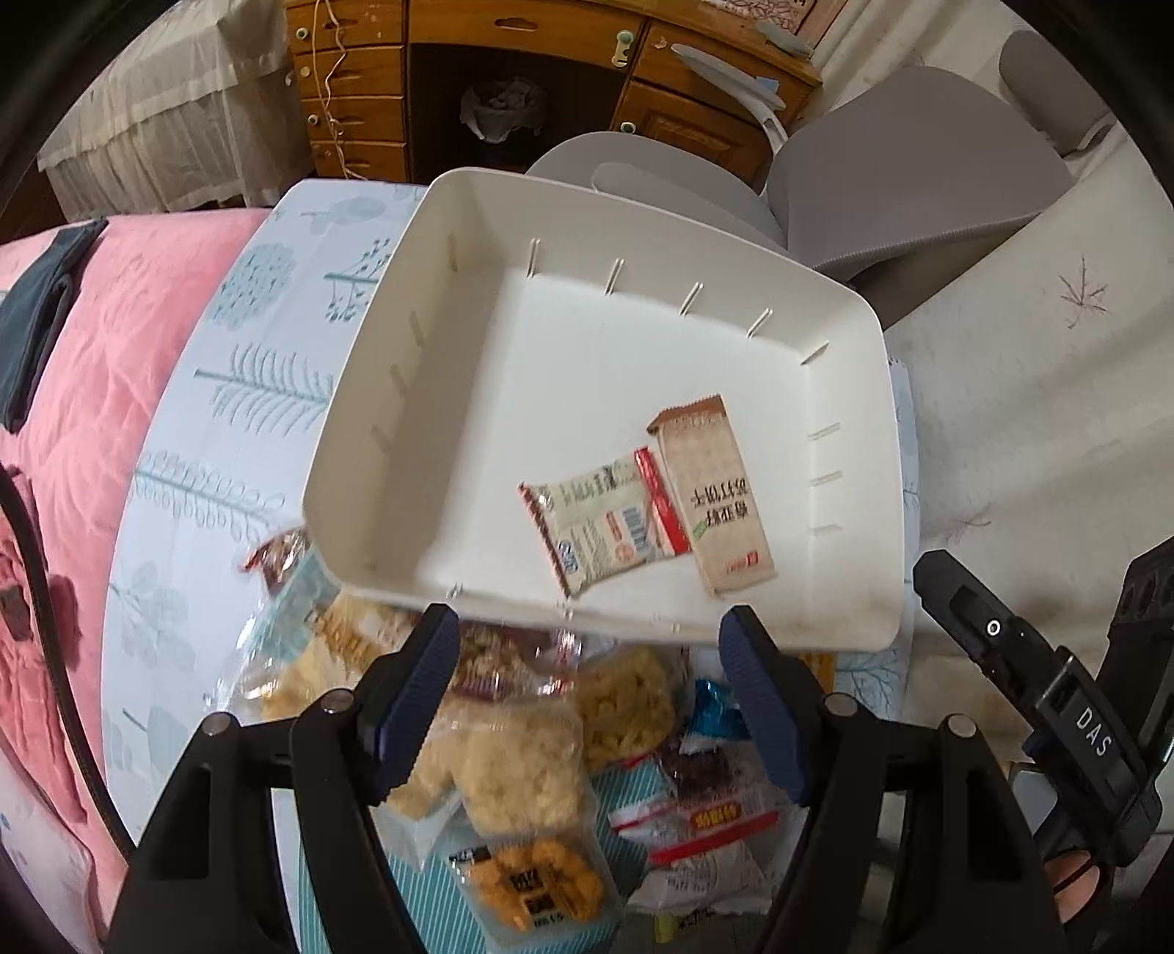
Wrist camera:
1. Locate a tan packet and estimate the distance from the camera (cm).
(720, 500), 28.5 cm
2. Is there a tree-print cloth in this image?
Yes.
3. How far does the camera sit from the white bin @ (382, 412)? Reply in plain English.
The white bin @ (382, 412) sits about 23.7 cm away.
4. Where in the image do you see a silver packet, and how far from the camera (in cm)?
(599, 529), 27.2 cm
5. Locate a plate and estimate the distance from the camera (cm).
I can't see the plate here.
